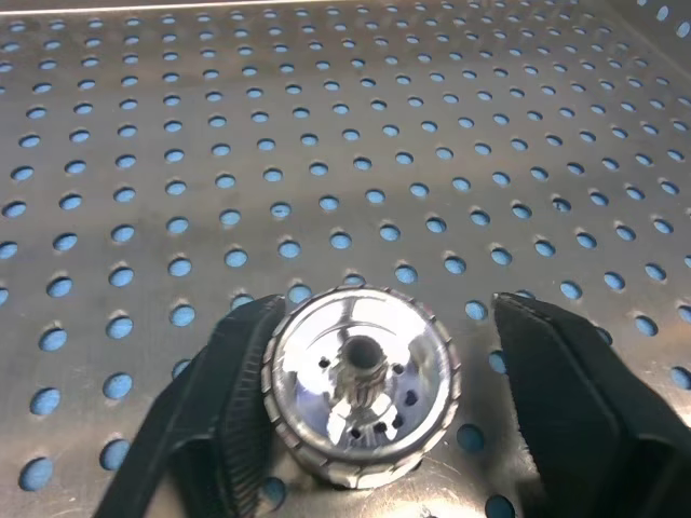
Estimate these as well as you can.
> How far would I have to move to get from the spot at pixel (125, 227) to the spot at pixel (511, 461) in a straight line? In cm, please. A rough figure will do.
Somewhere around 13 centimeters.
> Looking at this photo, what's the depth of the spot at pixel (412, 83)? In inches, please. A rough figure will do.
7 inches, roughly.
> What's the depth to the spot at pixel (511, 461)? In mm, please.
I'd estimate 100 millimeters.
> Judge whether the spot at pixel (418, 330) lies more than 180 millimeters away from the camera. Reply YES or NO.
NO.
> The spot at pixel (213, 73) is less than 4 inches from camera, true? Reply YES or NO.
NO.
